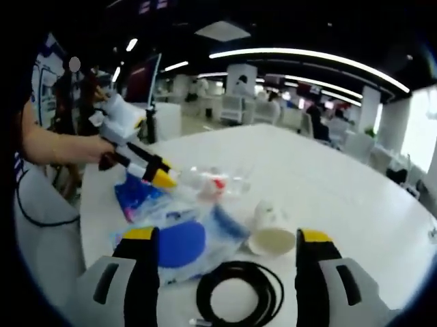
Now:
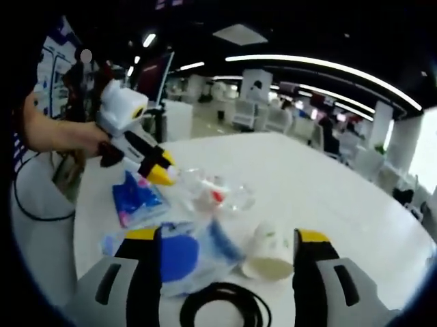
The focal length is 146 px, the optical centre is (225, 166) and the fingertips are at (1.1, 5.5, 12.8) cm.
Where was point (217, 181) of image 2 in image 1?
[214, 172]
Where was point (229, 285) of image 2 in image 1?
[239, 263]
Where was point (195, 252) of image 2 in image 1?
[202, 236]
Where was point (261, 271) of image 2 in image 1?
[266, 246]
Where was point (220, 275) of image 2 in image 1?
[229, 254]
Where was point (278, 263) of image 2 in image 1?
[280, 234]
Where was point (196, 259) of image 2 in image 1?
[204, 242]
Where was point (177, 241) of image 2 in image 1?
[183, 228]
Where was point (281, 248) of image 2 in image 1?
[281, 220]
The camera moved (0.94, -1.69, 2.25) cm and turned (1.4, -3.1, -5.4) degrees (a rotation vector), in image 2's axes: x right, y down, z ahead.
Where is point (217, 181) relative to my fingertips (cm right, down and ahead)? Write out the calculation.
In image 1: (214, 172)
Lens distortion: small
With the camera's turn undone = (214, 172) rotated by (-1.4, 3.1, 5.4) degrees = (221, 175)
Parallax in y = 175 - 181 = -6 px, too small to triangulate
Estimated depth ≈ 28.5 cm
Right of the camera ≈ -1.6 cm
Down from the camera ≈ 3.1 cm
From the fingertips = (right, down, depth) - fingertips = (-1.6, 3.1, 28.5) - (1.1, 5.5, 12.8) = (-2.7, -2.4, 15.7) cm
If I closed now, would that point be between the fingertips? no
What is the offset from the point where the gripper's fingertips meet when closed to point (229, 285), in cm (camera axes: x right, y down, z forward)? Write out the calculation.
In image 1: (239, 263)
Lens distortion: too large to triangulate
Estimated depth ≈ 14.5 cm
Right of the camera ≈ 0.6 cm
Down from the camera ≈ 16.0 cm
From the fingertips = (right, down, depth) - fingertips = (0.6, 16.0, 14.5) - (1.1, 5.5, 12.8) = (-0.5, 10.5, 1.7) cm
If I closed now, would that point be between the fingertips? no
